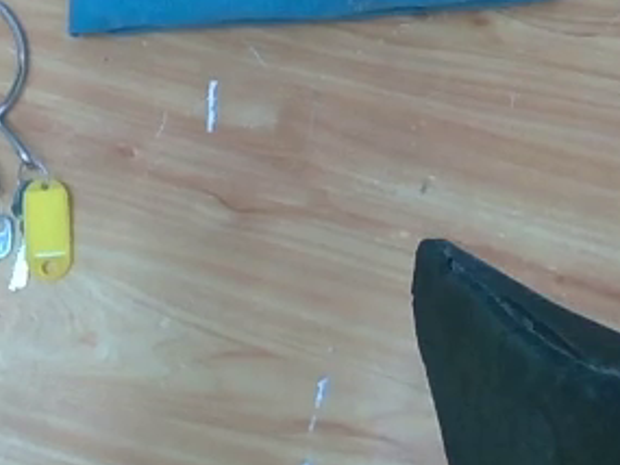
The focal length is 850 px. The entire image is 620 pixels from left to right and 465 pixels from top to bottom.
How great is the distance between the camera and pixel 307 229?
40.0 cm

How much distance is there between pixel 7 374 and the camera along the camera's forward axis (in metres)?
0.39

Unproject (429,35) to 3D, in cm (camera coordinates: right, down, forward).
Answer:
(5.7, -9.6, 41.4)

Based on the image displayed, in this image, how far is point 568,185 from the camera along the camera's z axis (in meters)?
0.40

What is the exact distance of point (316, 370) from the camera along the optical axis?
0.39m

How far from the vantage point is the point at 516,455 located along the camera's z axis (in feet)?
0.36

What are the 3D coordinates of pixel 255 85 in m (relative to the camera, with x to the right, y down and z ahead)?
(-0.027, -0.072, 0.410)

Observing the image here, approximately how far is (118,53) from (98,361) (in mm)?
151

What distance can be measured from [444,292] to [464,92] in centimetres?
28.9

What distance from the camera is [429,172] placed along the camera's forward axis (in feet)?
1.33

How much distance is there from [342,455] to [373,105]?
0.526 feet

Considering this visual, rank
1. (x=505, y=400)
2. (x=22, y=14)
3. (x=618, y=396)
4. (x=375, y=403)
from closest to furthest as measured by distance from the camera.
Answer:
(x=618, y=396) → (x=505, y=400) → (x=375, y=403) → (x=22, y=14)

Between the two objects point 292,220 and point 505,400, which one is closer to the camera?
point 505,400

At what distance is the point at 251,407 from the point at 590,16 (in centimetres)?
24.4

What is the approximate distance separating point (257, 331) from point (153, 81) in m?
0.13

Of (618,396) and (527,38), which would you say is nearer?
(618,396)

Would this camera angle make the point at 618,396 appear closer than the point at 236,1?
Yes

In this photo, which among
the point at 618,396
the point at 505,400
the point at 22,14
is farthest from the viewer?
the point at 22,14

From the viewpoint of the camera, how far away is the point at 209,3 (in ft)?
1.30

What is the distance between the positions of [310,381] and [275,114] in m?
0.13

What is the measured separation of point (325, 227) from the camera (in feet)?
1.31

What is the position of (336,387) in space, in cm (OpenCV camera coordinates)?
(1.0, 6.8, 38.9)

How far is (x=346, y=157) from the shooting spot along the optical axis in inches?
15.94
